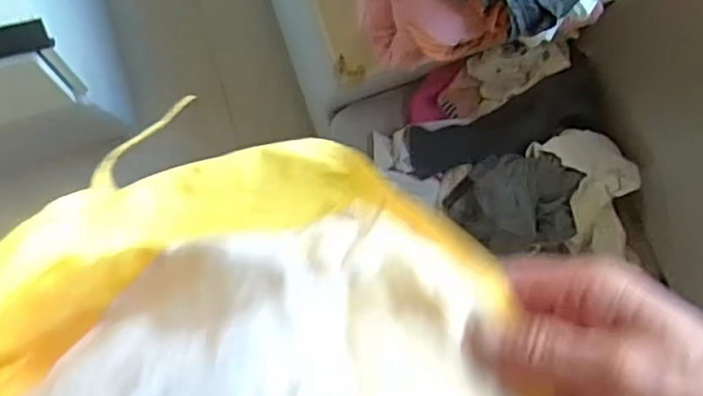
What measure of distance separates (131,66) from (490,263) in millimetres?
1179

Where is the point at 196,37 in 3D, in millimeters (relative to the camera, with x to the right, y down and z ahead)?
(-326, -336, 1269)

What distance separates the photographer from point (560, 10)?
2.327ft

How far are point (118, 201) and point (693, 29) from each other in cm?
82.2

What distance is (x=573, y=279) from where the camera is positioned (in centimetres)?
26.5

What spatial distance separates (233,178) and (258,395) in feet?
0.708

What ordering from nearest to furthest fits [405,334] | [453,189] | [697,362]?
[697,362], [405,334], [453,189]

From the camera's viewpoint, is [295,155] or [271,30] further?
[271,30]

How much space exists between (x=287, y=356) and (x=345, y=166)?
188 mm

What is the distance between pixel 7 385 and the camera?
363 millimetres

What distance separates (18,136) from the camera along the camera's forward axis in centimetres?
133.4

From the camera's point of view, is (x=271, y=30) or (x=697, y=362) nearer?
(x=697, y=362)

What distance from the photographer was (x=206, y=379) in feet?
0.880

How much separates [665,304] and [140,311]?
0.250m

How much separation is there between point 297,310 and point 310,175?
16.5 centimetres

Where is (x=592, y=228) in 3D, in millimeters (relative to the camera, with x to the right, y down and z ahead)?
(370, 44, 1022)

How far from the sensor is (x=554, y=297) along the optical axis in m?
0.266

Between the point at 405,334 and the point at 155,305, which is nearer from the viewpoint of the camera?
the point at 405,334

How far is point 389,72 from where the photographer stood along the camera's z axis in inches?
31.94

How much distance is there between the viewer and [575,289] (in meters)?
0.262

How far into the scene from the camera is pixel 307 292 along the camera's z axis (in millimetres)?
290

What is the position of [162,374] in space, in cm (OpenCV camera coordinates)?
(-8.3, 7.6, 27.6)

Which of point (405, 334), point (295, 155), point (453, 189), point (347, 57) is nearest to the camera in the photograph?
point (405, 334)
